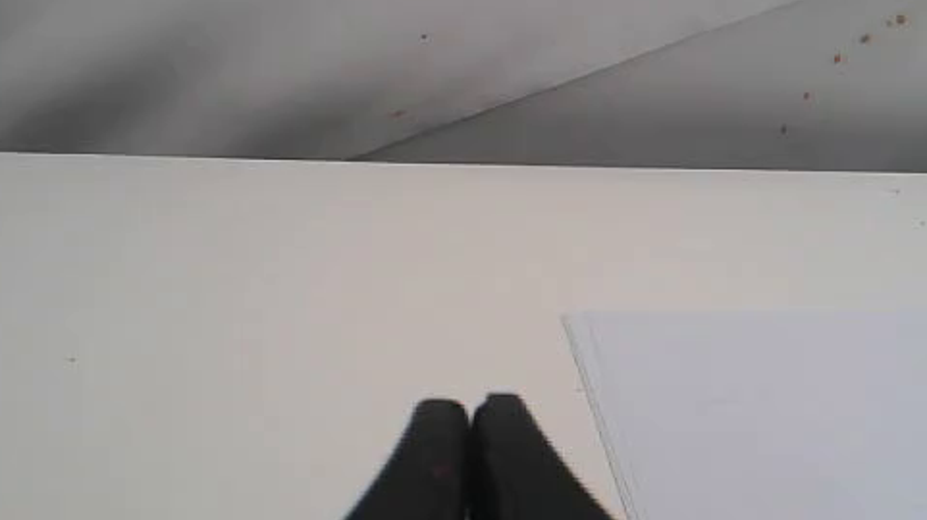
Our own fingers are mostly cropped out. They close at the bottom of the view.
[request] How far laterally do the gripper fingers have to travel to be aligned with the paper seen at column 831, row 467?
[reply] Approximately 16.8 centimetres to the right.
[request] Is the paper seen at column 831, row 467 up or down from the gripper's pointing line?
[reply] It's down.
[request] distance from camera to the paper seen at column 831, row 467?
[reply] Looks like 43.8 centimetres.
